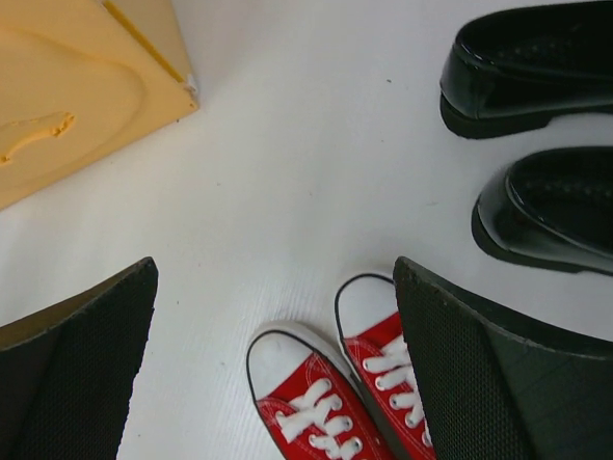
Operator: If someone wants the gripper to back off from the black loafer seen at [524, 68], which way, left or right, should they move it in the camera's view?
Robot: Left.
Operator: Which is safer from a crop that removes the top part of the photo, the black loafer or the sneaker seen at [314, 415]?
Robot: The sneaker.
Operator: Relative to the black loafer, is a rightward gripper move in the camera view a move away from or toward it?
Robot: Toward.
